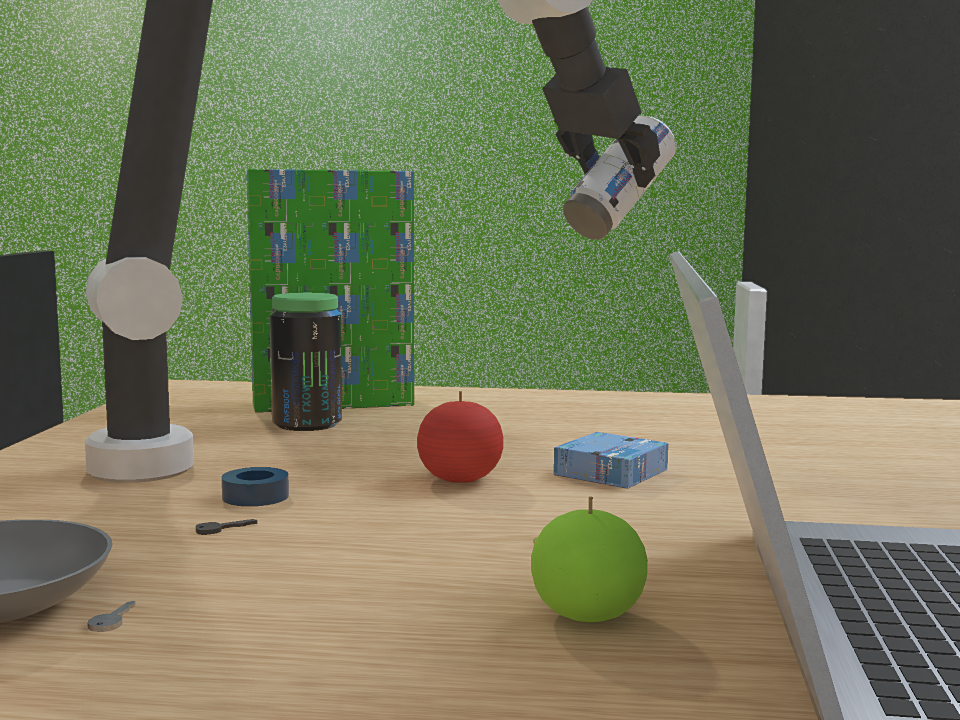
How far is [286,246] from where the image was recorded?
1211mm

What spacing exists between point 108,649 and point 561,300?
382.8 cm

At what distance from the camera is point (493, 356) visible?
428.2 centimetres

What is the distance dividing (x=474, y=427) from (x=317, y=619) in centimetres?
30.5

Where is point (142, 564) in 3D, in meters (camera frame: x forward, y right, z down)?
(0.729, -0.235, 0.142)

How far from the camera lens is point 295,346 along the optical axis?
1.119 meters

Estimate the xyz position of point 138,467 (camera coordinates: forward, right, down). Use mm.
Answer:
(928, -302, 95)

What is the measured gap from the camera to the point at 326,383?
113.5 cm

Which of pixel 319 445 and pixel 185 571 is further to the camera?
pixel 319 445

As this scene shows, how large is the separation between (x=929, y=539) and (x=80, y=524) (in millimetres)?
599

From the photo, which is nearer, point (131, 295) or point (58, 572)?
point (58, 572)

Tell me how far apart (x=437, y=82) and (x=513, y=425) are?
307.2cm

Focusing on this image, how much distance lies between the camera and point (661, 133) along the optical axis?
1.160 metres

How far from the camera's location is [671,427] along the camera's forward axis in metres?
1.173

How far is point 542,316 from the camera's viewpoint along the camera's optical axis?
433.8cm

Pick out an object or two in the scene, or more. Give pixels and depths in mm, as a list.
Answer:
- key (218, 527): 799 mm
- jar (305, 361): 1121 mm

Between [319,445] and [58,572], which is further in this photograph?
[319,445]

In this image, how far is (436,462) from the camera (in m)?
0.915
